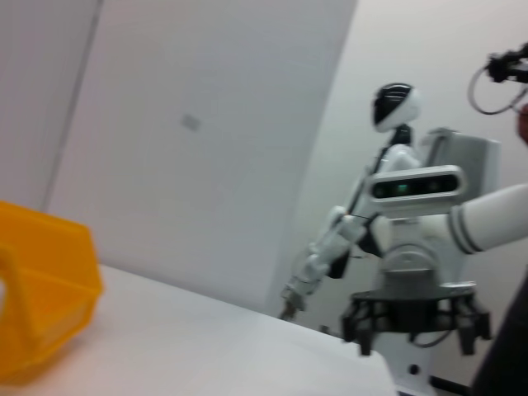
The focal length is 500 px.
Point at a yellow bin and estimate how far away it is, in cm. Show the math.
Pixel: (41, 298)
Endpoints: (51, 216), (51, 365)
Size in the image = 365 - 216 = 149 px
Real size ≈ 14.7 cm
Depth = focal length * real size / size in the image = 500 * 14.7 / 149 = 49.3 cm
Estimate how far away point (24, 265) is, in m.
0.532
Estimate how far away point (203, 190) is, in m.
0.818
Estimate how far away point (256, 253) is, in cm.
81.6
